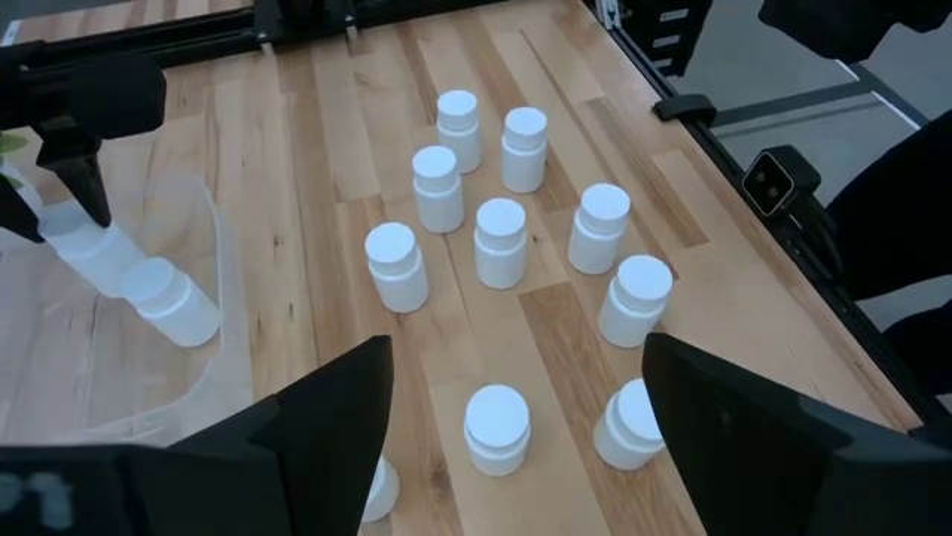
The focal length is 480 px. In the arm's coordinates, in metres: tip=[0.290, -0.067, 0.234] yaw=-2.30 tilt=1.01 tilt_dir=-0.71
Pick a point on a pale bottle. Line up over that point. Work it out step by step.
Pale bottle: pixel (168, 298)
Where the gripper would land: below the picture
Gap right in the picture ~ -0.231 m
Gap up in the picture ~ 0.137 m
Picture right, in the arm's axes = (cos(yaw), sin(yaw)) = (cos(-2.30), sin(-2.30)) = (-0.666, -0.746)
Picture up, in the arm's axes = (-sin(yaw), cos(yaw)) = (0.746, -0.666)
Move = gap right * picture right + gap up * picture up = -0.231 * (-0.666, -0.746) + 0.137 * (0.746, -0.666) = (0.256, 0.081) m
New position = tip + move = (0.290, -0.067) + (0.256, 0.081) = (0.546, 0.014) m
Distance to move = sqrt(0.256**2 + 0.081**2) = 0.269 m
Lined up to begin with (within 0.02 m)? 0.269 >= 0.02, so no
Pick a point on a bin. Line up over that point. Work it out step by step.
Bin: pixel (229, 320)
Where the gripper would land: below the picture
Gap right in the picture ~ -0.221 m
Gap up in the picture ~ 0.156 m
Picture right, in the arm's axes = (cos(yaw), sin(yaw)) = (cos(-2.30), sin(-2.30)) = (-0.666, -0.746)
Picture up, in the arm's axes = (-sin(yaw), cos(yaw)) = (0.746, -0.666)
Move = gap right * picture right + gap up * picture up = -0.221 * (-0.666, -0.746) + 0.156 * (0.746, -0.666) = (0.264, 0.061) m
New position = tip + move = (0.290, -0.067) + (0.264, 0.061) = (0.554, -0.006) m
Distance to move = sqrt(0.264**2 + 0.061**2) = 0.271 m
Lined up to begin with (within 0.02 m)? 0.271 >= 0.02, so no
